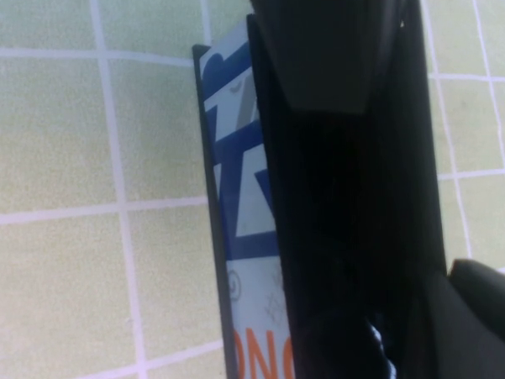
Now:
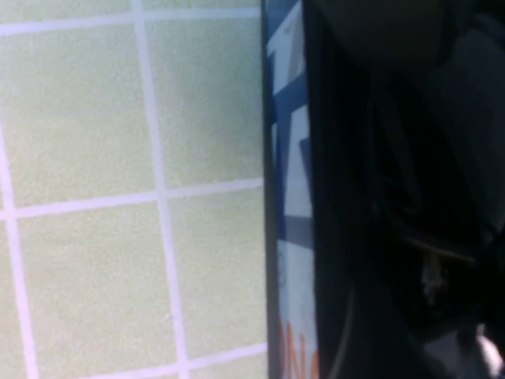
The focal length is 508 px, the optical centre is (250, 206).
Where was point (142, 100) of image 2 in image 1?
[104, 124]
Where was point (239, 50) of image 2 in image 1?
[185, 90]
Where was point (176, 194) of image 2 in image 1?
[134, 207]
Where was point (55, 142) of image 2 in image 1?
[23, 155]
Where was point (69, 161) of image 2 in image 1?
[36, 174]
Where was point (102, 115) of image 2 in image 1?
[68, 134]
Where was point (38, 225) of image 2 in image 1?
[3, 233]
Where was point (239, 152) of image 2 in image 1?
[187, 173]
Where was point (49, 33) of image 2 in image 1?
[21, 59]
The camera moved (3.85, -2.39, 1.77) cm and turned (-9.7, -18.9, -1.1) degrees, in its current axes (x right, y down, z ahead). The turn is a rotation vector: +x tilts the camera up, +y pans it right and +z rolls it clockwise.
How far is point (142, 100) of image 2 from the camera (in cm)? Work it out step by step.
Match in image 1: (104, 124)
Lens distortion: small
Corrected for the turn = (104, 124) rotated by (9.7, 18.9, 1.1) degrees = (276, 35)
Shift in x = 276 - 142 = 134 px
Pixels from centre = 276 - 250 = 26 px
Depth = (focal length * move right - pixels from centre * move ahead) / shift = (508 * 3.85 - 26 * 1.77) / 134 = (1955.8 - 46.02) / 134 = 1909.78 / 134 = 14.3 cm
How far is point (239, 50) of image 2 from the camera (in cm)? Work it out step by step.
Match in image 1: (185, 90)
Lens distortion: small
Corrected for the turn = (185, 90) rotated by (9.7, 18.9, 1.1) degrees = (359, -8)
Shift in x = 359 - 239 = 120 px
Pixels from centre = 359 - 250 = 109 px
Depth = (focal length * move right - pixels from centre * move ahead) / shift = (508 * 3.85 - 109 * 1.77) / 120 = (1955.8 - 192.93) / 120 = 1762.87 / 120 = 14.7 cm
